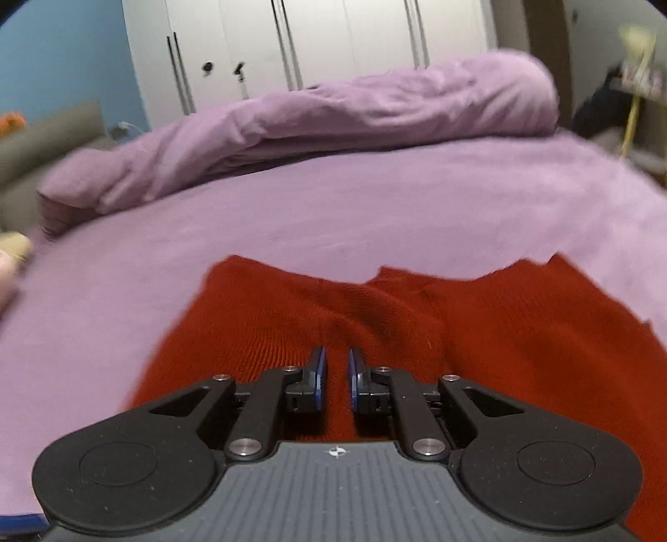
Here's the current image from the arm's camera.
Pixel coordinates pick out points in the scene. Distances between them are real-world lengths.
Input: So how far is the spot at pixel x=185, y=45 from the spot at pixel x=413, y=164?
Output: Around 210.3 cm.
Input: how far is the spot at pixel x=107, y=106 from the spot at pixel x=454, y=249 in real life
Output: Around 233.5 cm.
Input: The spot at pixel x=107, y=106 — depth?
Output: Around 142.0 cm.
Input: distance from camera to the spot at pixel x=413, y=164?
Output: Around 46.8 cm.
